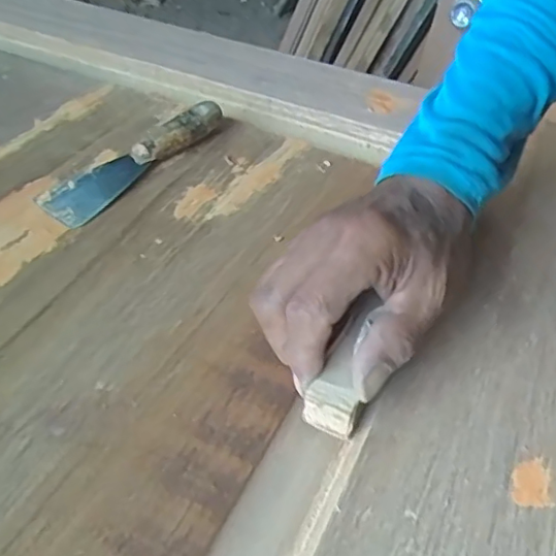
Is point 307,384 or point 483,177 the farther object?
point 483,177

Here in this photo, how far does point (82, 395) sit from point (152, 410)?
3.8 cm

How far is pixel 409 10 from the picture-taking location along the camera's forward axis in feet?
4.917

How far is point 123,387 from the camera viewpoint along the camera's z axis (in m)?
0.321

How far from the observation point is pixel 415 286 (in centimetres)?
30.3

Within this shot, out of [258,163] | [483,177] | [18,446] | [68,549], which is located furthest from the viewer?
[258,163]

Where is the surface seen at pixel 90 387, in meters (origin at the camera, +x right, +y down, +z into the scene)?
(-0.098, 0.057, 0.322)

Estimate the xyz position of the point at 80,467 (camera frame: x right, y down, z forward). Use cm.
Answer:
(-9.3, 8.9, 29.0)

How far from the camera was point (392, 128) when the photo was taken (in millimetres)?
523

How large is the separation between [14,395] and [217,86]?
1.146ft

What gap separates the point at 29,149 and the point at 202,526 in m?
0.335

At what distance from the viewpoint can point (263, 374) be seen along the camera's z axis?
13.22 inches

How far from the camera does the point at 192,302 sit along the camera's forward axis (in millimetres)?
369

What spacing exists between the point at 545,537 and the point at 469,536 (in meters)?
0.034

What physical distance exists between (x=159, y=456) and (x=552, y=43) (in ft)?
1.015

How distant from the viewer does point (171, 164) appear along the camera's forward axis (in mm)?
470

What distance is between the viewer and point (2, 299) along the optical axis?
362 mm

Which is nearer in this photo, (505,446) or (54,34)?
(505,446)

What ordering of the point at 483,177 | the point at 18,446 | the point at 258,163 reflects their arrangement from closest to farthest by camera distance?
the point at 18,446, the point at 483,177, the point at 258,163

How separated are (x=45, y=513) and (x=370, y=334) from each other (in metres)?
0.168

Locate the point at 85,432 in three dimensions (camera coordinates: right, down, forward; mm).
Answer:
(-95, 76, 303)

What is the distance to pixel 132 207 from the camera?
1.403 feet

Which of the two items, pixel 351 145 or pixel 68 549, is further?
pixel 351 145
